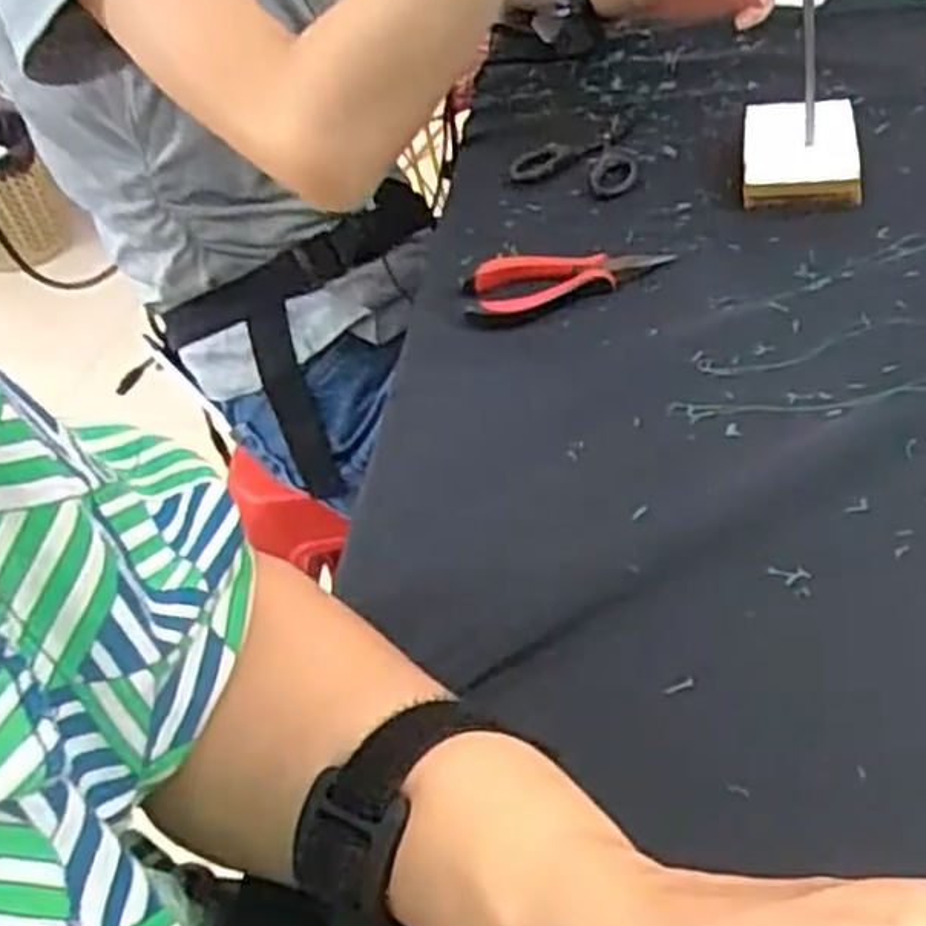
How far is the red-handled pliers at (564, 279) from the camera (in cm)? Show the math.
Edge pixels: (467, 310), (677, 258)
Actual span parallel to the image plane ≈ 12.2 cm
Span in pixels = sqrt((677 - 467)^2 + (310 - 258)^2) = 216 px
Focal length ≈ 990 px
Distance from the camera = focal length * actual span / span in pixels = 990 * 12.2 / 216 = 55.9 cm
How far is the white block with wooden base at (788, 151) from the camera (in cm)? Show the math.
Edge pixels: (742, 154), (860, 154)
Actual span parallel to the image plane ≈ 7.5 cm
Span in pixels = 860 - 742 = 118 px
Distance from the camera = focal length * actual span / span in pixels = 990 * 7.5 / 118 = 62.9 cm
